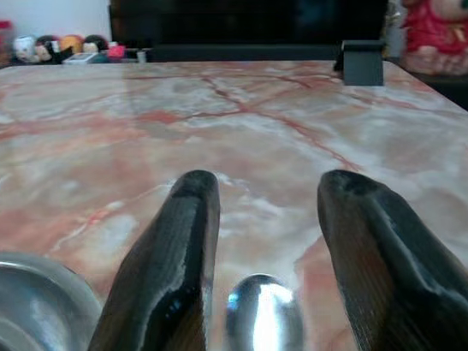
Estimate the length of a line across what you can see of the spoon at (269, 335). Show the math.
Physical size ~ 3.8 cm
Edges: (227, 335), (303, 335)
Size in the image = 303 - 227 = 76 px
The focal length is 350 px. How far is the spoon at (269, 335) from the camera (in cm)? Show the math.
Distance = focal length * physical size / size in the image = 350 * 3.8 / 76 = 17.5 cm
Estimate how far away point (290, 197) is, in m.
0.295
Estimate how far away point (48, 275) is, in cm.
16.6
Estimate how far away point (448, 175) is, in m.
0.318
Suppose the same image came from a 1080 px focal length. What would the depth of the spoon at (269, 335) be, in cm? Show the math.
Distance = focal length * physical size / size in the image = 1080 * 3.8 / 76 = 54.0 cm
